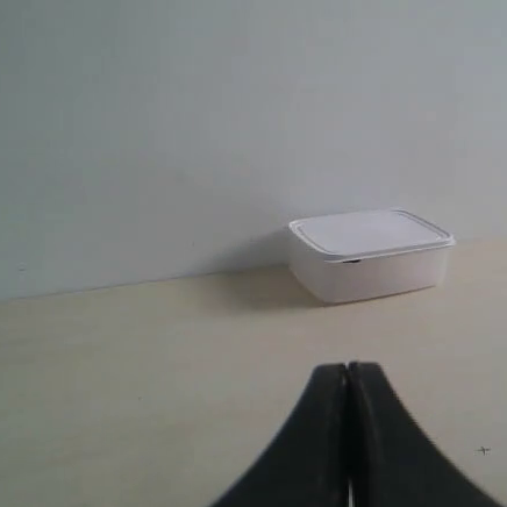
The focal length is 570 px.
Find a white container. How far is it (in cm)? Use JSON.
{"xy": [362, 255], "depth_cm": 62.9}
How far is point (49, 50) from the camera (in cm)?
53.4
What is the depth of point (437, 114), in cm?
72.9
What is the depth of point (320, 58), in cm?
63.7
